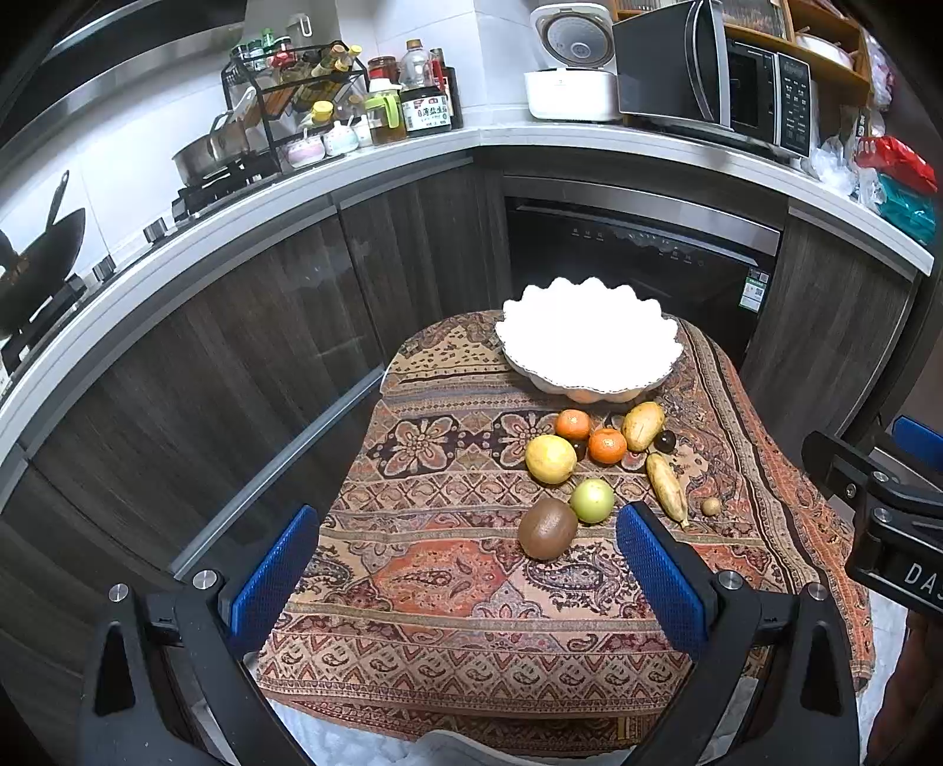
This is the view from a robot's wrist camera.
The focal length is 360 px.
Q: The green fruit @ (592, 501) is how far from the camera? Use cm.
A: 35.2 centimeters
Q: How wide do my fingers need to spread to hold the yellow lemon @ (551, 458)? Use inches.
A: 2.3 inches
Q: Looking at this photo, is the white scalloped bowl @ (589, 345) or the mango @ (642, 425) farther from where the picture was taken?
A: The white scalloped bowl
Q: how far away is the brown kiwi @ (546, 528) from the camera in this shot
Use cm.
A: 32.8 centimeters
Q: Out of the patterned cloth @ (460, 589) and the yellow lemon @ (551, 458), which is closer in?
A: The patterned cloth
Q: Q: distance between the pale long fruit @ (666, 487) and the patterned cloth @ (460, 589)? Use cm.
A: 25.1 centimeters
